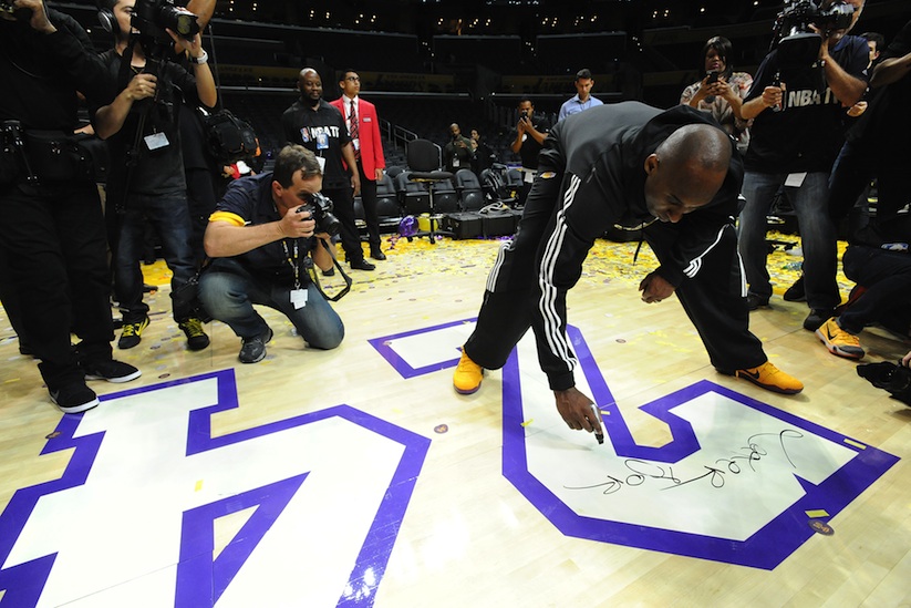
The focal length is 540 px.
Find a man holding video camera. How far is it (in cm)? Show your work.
Location: (272, 254)
Opposite edges: (259, 360), (283, 147)
Apparent span = sqrt((283 - 259)^2 + (360 - 147)^2) = 214 px
Real span ≈ 104.3 cm
Distance from the camera = focal length * real span / apparent span = 540 * 104.3 / 214 = 263.2 cm
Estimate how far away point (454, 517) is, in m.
1.701
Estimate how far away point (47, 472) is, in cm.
191.0
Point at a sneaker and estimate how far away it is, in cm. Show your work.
Location: (772, 379)
Opposite edges: (735, 371), (803, 388)
Apparent span = sqrt((803 - 735)^2 + (388 - 371)^2) = 70 px
Real span ≈ 30.3 cm
Distance from the camera = focal length * real span / apparent span = 540 * 30.3 / 70 = 233.7 cm
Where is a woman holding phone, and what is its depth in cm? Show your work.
Location: (721, 90)
Opposite edges: (708, 39), (742, 153)
Apparent span = sqrt((742 - 708)^2 + (153 - 39)^2) = 119 px
Real span ≈ 71.7 cm
Distance from the camera = focal length * real span / apparent span = 540 * 71.7 / 119 = 325.4 cm
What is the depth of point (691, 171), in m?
1.530
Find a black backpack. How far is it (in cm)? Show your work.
Location: (229, 136)
Opposite edges: (200, 111), (251, 157)
Apparent span = sqrt((251 - 200)^2 + (157 - 111)^2) = 69 px
Real span ≈ 39.4 cm
Distance from the camera = focal length * real span / apparent span = 540 * 39.4 / 69 = 308.3 cm
